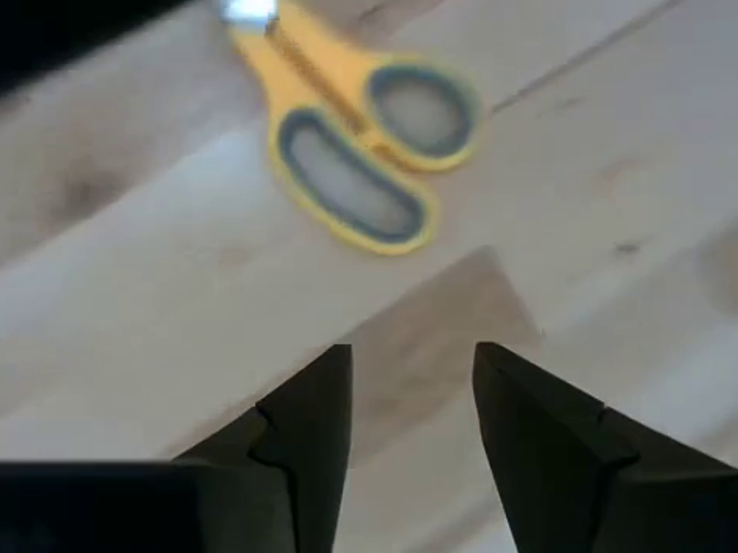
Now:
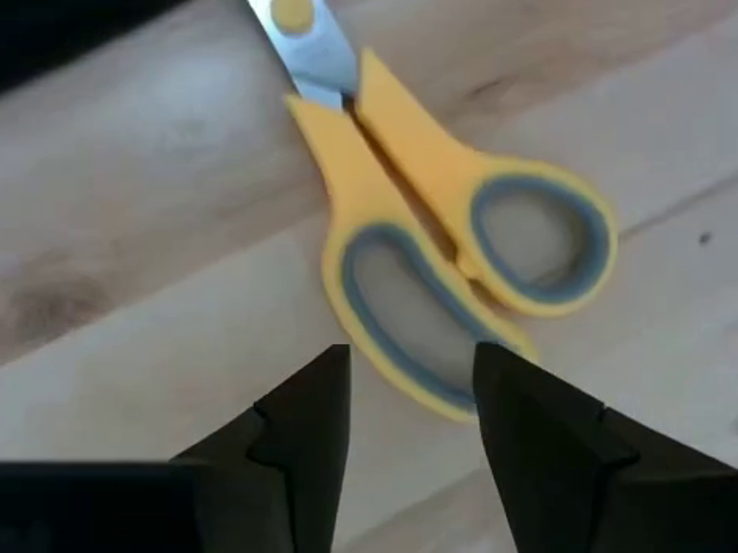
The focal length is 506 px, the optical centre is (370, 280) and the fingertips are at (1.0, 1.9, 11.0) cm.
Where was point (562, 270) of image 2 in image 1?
[449, 136]
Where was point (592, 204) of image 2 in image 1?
[461, 84]
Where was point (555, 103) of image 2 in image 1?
[423, 14]
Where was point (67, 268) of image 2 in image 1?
[94, 162]
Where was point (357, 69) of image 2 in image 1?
[275, 3]
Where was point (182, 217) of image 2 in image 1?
[169, 121]
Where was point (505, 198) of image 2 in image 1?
[397, 85]
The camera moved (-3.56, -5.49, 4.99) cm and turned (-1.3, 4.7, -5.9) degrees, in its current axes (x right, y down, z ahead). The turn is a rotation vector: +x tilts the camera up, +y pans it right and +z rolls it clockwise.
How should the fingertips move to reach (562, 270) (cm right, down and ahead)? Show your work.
Match in image 1: (449, 136)
Lens distortion: small
With the camera's turn undone = (449, 136) rotated by (1.3, -4.7, 5.9) degrees = (422, 132)
Parallax in x = 422 − 562 = -140 px
Pixels from centre = 422 − 370 = 52 px
Depth = (focal length × move right − pixels from centre × move ahead) / parallax = (506 × (-3.56) − 52 × 4.99) / (-140) = (-1801.36 − 259.48) / (-140) = -2060.84 / (-140) = 14.7 cm
Right of the camera = (x − centre x) × depth / focal length = (562 − 370) × 14.7 / 506 = 5.6 cm
Down from the camera = (y − centre y) × depth / focal length = (270 − 280) × 14.7 / 506 = -0.3 cm
Offset = (right, down, depth) − fingertips = (5.6, -0.3, 14.7) − (1.0, 1.9, 11.0) = (4.6, -2.2, 3.7) cm
If I closed now, would that point be between the fingertips? no
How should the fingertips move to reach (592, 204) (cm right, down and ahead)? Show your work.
Match in image 1: (461, 84)
Lens distortion: small
With the camera's turn undone = (461, 84) rotated by (1.3, -4.7, 5.9) degrees = (439, 82)
Parallax in x = 439 − 592 = -153 px
Pixels from centre = 439 − 370 = 69 px
Depth = (focal length × move right − pixels from centre × move ahead) / parallax = (506 × (-3.56) − 69 × 4.99) / (-153) = (-1801.36 − 344.31) / (-153) = -2145.67 / (-153) = 14.0 cm
Right of the camera = (x − centre x) × depth / focal length = (592 − 370) × 14.0 / 506 = 6.1 cm
Down from the camera = (y − centre y) × depth / focal length = (204 − 280) × 14.0 / 506 = -2.1 cm
Offset = (right, down, depth) − fingertips = (6.1, -2.1, 14.0) − (1.0, 1.9, 11.0) = (5.1, -4.0, 3.0) cm
If I closed now, would that point be between the fingertips? no
